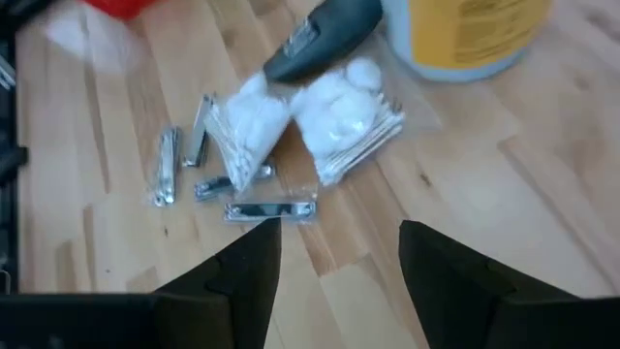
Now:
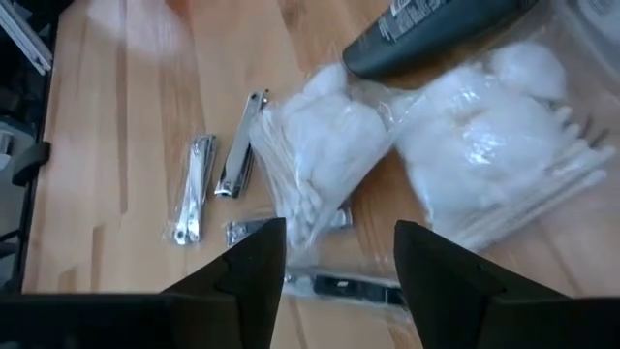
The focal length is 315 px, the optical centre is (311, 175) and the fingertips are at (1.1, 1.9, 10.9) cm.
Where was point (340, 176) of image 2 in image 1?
[262, 141]
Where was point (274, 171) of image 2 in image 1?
[222, 143]
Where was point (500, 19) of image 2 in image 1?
[348, 45]
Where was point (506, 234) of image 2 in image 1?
[354, 165]
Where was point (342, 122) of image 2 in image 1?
[261, 109]
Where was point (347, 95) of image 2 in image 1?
[265, 92]
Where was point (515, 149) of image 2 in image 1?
[356, 118]
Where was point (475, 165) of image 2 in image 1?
[336, 128]
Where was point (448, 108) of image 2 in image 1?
[322, 97]
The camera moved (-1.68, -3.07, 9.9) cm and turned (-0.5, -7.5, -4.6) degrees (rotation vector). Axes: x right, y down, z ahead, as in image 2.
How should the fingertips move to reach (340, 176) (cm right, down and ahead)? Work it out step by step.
Same point in image 1: (262, 141)
Lens distortion: small
Corrected for the turn = (262, 141) rotated by (0.5, 7.5, 4.6) degrees = (307, 136)
Shift in y = 136 - 176 = -40 px
Pixels from centre = 136 - 175 = -39 px
Depth = (focal length * move down - pixels from centre * move ahead) / shift = (315 * (-3.07) - (-39) * 9.9) / (-40) = (-967.05 - (-386.1)) / (-40) = -580.95 / (-40) = 14.5 cm
Right of the camera = (x - centre x) * depth / focal length = (340 - 311) * 14.5 / 315 = 1.3 cm
Down from the camera = (y - centre y) * depth / focal length = (176 - 175) * 14.5 / 315 = 0.0 cm
Offset = (right, down, depth) - fingertips = (1.3, 0.0, 14.5) - (1.1, 1.9, 10.9) = (0.2, -1.9, 3.6) cm
Between the fingers? no
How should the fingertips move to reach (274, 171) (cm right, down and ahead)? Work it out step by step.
Same point in image 1: (222, 143)
Lens distortion: small
Corrected for the turn = (222, 143) rotated by (0.5, 7.5, 4.6) degrees = (268, 136)
Shift in y = 136 - 171 = -35 px
Pixels from centre = 136 - 175 = -39 px
Depth = (focal length * move down - pixels from centre * move ahead) / shift = (315 * (-3.07) - (-39) * 9.9) / (-35) = (-967.05 - (-386.1)) / (-35) = -580.95 / (-35) = 16.6 cm
Right of the camera = (x - centre x) * depth / focal length = (274 - 311) * 16.6 / 315 = -1.9 cm
Down from the camera = (y - centre y) * depth / focal length = (171 - 175) * 16.6 / 315 = -0.2 cm
Offset = (right, down, depth) - fingertips = (-1.9, -0.2, 16.6) - (1.1, 1.9, 10.9) = (-3.0, -2.1, 5.7) cm
Between the fingers? no
